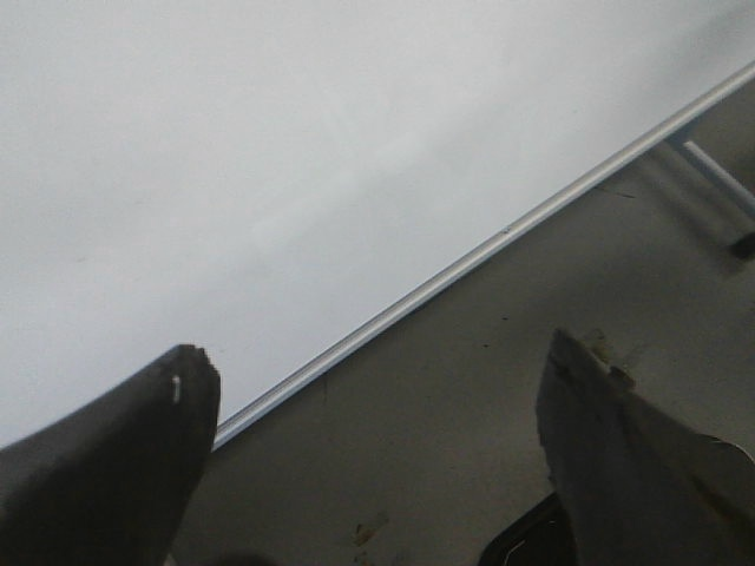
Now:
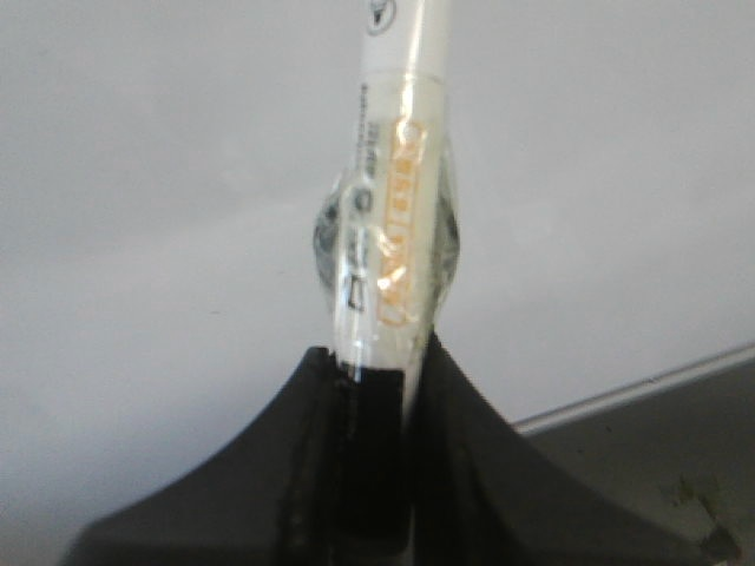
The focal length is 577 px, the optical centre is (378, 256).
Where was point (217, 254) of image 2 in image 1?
[58, 196]
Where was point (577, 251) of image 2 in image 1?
[410, 126]
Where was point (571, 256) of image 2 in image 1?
[406, 131]
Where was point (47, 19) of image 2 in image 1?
out of view
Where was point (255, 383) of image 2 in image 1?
[141, 325]
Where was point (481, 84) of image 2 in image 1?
out of view
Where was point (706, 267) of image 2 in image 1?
[523, 118]
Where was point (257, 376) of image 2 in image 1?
[141, 317]
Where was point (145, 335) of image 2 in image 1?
[7, 300]
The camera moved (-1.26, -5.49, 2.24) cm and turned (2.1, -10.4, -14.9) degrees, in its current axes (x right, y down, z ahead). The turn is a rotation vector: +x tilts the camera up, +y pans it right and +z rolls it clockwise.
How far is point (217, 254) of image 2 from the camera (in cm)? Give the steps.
Same point in image 1: (58, 196)
Lens distortion: small
With the camera's turn undone = (58, 196) rotated by (-2.1, 10.4, 14.9) degrees = (205, 160)
Shift in y = 160 − 254 = -94 px
Pixels from centre = 160 − 256 = -96 px
Depth = (focal length × move down − pixels from centre × move ahead) ÷ shift = (577 × (-5.49) − (-96) × 2.24) ÷ (-94) = (-3167.73 − (-215.04)) ÷ (-94) = -2952.69 ÷ (-94) = 31.4 cm
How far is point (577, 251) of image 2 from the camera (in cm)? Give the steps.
Same point in image 1: (410, 126)
Lens distortion: small
With the camera's turn undone = (410, 126) rotated by (-2.1, 10.4, 14.9) degrees = (546, 171)
Shift in y = 171 − 251 = -80 px
Pixels from centre = 171 − 256 = -85 px
Depth = (focal length × move down − pixels from centre × move ahead) ÷ shift = (577 × (-5.49) − (-85) × 2.24) ÷ (-80) = (-3167.73 − (-190.4)) ÷ (-80) = -2977.33 ÷ (-80) = 37.2 cm
